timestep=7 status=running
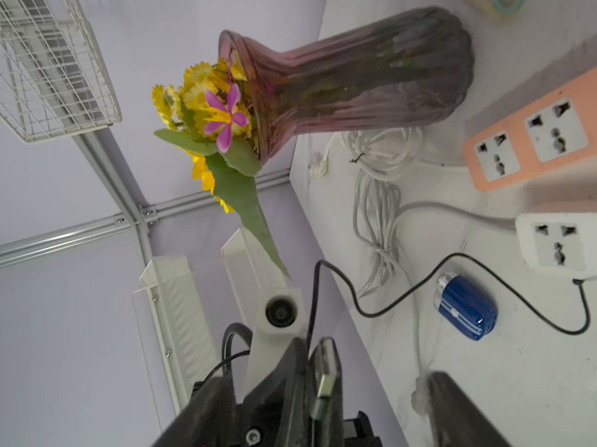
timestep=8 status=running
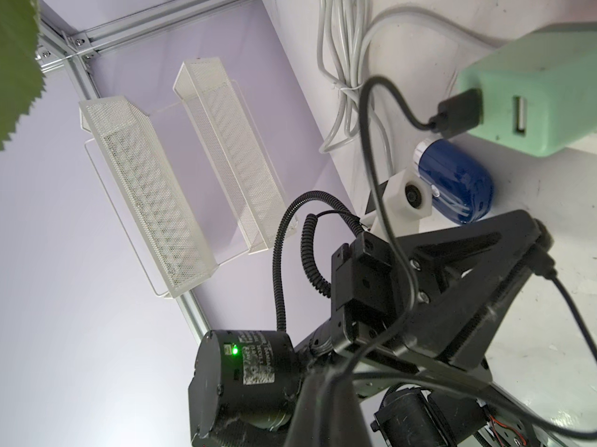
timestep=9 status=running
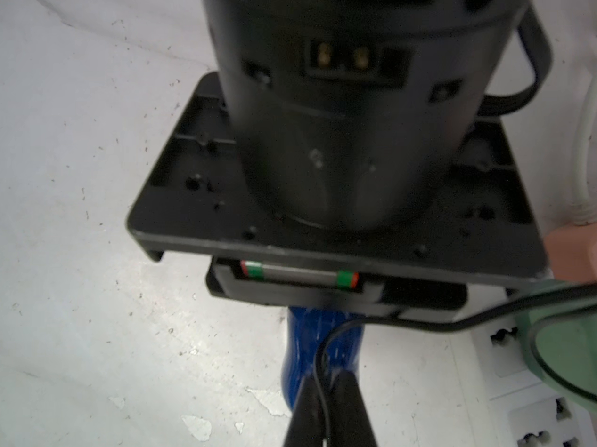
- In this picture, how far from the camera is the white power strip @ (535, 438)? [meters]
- 0.154m
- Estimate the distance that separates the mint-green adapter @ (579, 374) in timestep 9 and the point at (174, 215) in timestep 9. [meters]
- 0.153m
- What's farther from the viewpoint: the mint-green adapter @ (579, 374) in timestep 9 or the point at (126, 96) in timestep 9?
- the point at (126, 96) in timestep 9
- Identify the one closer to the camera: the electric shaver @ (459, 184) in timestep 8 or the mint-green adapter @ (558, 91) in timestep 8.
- the mint-green adapter
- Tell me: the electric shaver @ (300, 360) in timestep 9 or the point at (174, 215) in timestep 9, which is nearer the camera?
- the point at (174, 215) in timestep 9
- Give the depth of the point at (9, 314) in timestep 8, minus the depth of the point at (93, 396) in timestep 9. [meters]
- 0.489m
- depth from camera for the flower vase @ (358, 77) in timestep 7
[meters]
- 0.261m
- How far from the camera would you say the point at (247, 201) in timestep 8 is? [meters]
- 0.557m
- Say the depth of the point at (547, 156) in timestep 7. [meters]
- 0.216m
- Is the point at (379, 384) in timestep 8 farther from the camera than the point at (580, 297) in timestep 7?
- no
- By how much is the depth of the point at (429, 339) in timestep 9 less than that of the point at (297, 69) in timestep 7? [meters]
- 0.058m
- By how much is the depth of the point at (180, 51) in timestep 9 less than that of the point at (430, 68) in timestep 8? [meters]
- 0.055m
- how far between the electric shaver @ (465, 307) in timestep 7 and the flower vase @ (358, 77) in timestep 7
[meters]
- 0.262m
